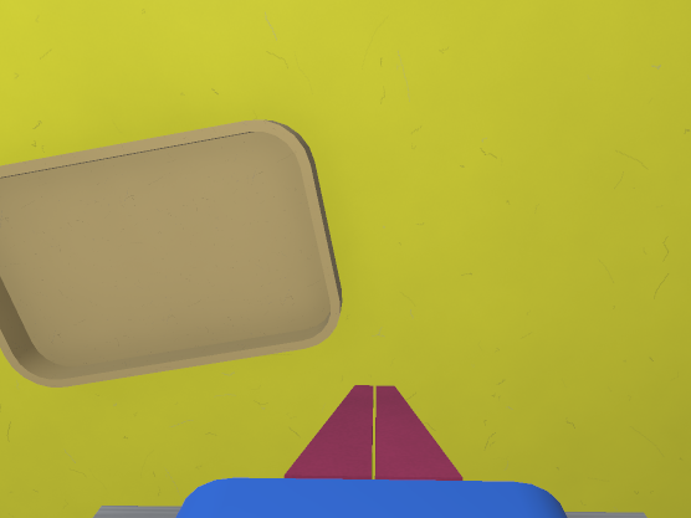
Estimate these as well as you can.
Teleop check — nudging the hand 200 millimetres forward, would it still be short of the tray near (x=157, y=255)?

no

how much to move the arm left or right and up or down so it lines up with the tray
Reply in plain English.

Needs 107 millimetres left and 26 millimetres up to point at the tray.

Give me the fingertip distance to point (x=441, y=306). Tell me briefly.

92 millimetres from the fingertips.

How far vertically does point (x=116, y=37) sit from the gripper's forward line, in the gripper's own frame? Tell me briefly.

121 millimetres up relative to the gripper axis.

